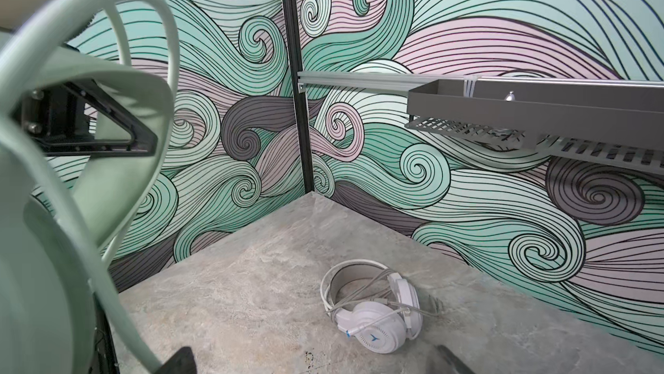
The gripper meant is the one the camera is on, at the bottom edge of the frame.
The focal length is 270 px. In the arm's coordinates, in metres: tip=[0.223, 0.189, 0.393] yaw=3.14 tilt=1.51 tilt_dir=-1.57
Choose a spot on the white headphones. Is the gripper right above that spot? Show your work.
White headphones: pixel (375, 319)
Spot straight below the gripper: below the picture
Gap right in the picture ≈ 0.096 m
Gap up in the picture ≈ 0.244 m
Picture right, in the arm's axes = (cos(yaw), sin(yaw)) = (cos(3.14), sin(3.14)) = (-1.000, 0.002)
Picture up, in the arm's axes = (-sin(yaw), cos(yaw)) = (-0.002, -1.000)
Move = gap right × picture right + gap up × picture up = 0.096 × (-1.000, 0.002) + 0.244 × (-0.002, -1.000) = (-0.096, -0.244) m
Target = tip + move = (0.223, 0.189) + (-0.096, -0.244) = (0.127, -0.055) m
Distance to move = √((-0.096)² + (-0.244)²) = 0.262 m
Lined up (within 0.02 m)? 0.262 ≥ 0.02, so no
